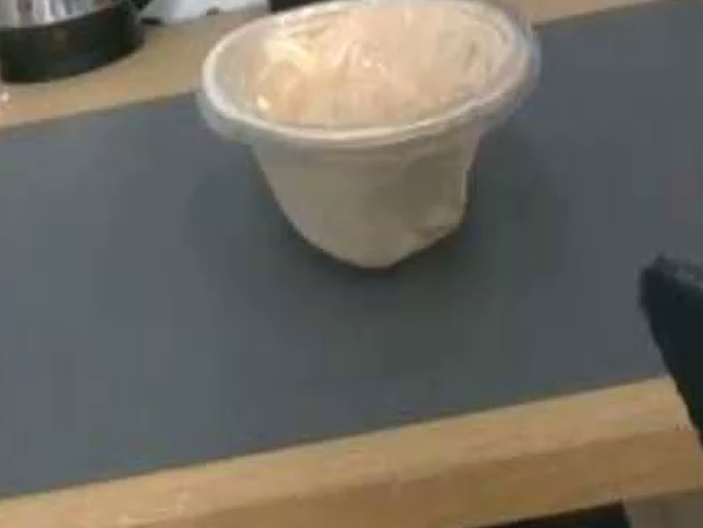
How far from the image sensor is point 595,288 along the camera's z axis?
319 mm

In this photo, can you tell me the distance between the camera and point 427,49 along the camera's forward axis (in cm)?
43.0

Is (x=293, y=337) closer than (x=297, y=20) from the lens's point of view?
Yes

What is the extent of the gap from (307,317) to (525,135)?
0.589 ft

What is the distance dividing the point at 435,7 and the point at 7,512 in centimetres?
29.5

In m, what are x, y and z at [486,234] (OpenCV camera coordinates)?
(0.059, -0.010, 0.367)

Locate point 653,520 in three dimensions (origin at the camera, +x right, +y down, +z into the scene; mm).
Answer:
(487, 314, 1369)

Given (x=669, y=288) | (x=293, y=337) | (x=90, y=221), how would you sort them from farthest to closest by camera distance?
(x=90, y=221) > (x=293, y=337) > (x=669, y=288)

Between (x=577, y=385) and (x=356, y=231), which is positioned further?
(x=356, y=231)

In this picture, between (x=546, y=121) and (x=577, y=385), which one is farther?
(x=546, y=121)

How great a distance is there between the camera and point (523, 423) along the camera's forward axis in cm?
26.0

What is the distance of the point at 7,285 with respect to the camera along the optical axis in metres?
0.378

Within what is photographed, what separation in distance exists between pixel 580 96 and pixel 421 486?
29.5 cm

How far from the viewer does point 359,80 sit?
44.6 centimetres

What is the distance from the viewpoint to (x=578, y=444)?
0.822ft

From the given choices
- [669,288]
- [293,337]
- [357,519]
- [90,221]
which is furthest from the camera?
[90,221]

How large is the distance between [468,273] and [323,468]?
0.115 m

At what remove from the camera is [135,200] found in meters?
0.449

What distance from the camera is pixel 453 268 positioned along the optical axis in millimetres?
345

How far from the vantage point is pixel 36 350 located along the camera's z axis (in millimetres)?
327

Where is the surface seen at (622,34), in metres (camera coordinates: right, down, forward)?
(0.186, -0.120, 0.576)

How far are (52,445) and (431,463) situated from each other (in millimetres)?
133

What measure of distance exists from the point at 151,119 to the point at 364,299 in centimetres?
29.1
